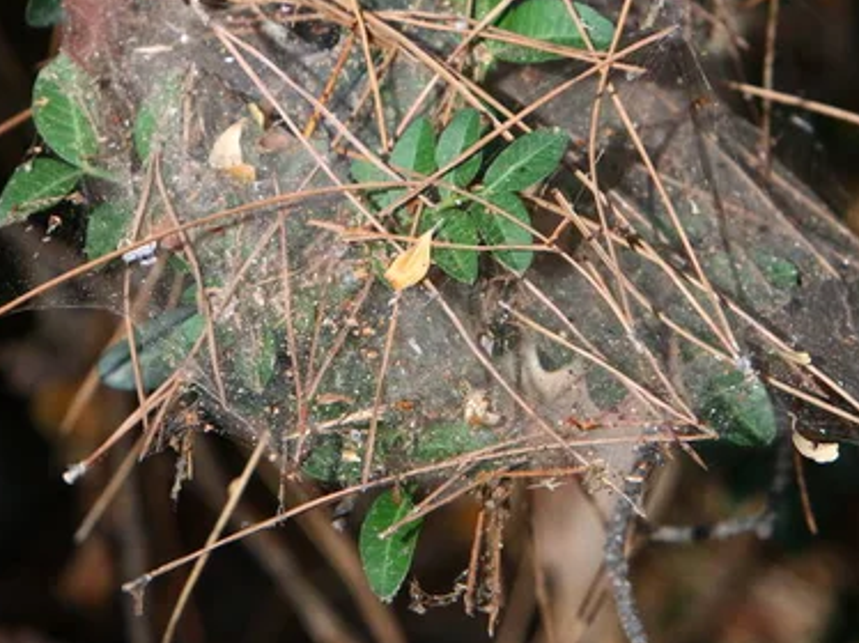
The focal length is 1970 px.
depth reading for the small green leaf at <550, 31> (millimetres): 374
